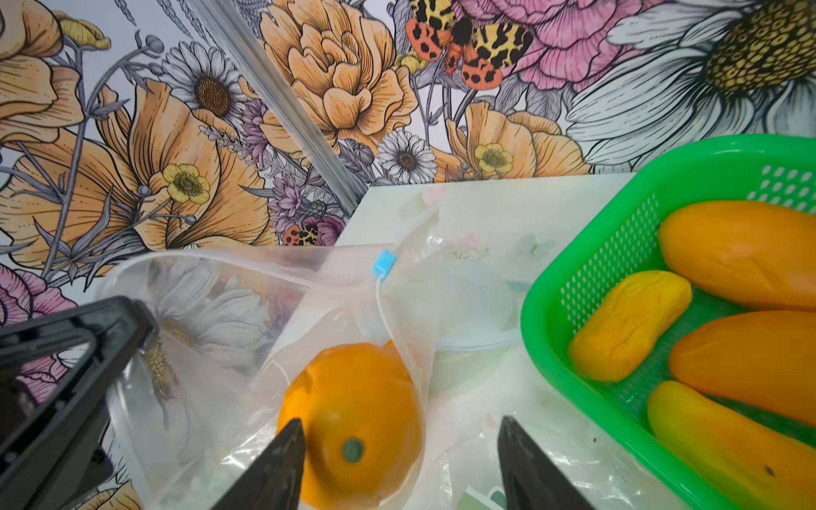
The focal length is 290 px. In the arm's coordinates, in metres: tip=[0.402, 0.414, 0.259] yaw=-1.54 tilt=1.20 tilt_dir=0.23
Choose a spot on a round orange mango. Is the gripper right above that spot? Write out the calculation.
Round orange mango: at (353, 423)
Where the gripper would land: (409, 433)
Offset right in the picture ≈ -0.013 m
Offset up in the picture ≈ 0.001 m
Picture right, in the arm's axes = (cos(yaw), sin(yaw)) = (cos(-1.54), sin(-1.54)) = (0.031, -1.000)
Picture up, in the arm's axes = (-sin(yaw), cos(yaw)) = (1.000, 0.031)
Move = offset right · picture right + offset up · picture up = -0.013 · (0.031, -1.000) + 0.001 · (1.000, 0.031) = (0.001, 0.013) m
Target = tip + move = (0.402, 0.414) + (0.001, 0.013) = (0.403, 0.427) m
Distance to move = √(0.001² + 0.013²) = 0.013 m
Lined up (within 0.02 m)? 0.013 < 0.02, so yes
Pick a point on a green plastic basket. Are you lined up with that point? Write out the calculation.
Green plastic basket: at (618, 247)
Where the gripper would land: (409, 433)
Offset right in the picture ≈ 0.143 m
Offset up in the picture ≈ 0.173 m
Picture right, in the arm's axes = (cos(yaw), sin(yaw)) = (cos(-1.54), sin(-1.54)) = (0.031, -1.000)
Picture up, in the arm's axes = (-sin(yaw), cos(yaw)) = (1.000, 0.031)
Move = offset right · picture right + offset up · picture up = 0.143 · (0.031, -1.000) + 0.173 · (1.000, 0.031) = (0.177, -0.138) m
Target = tip + move = (0.402, 0.414) + (0.177, -0.138) = (0.579, 0.276) m
Distance to move = √(0.177² + (-0.138)²) = 0.224 m
Lined up (within 0.02 m)? 0.224 ≥ 0.02, so no
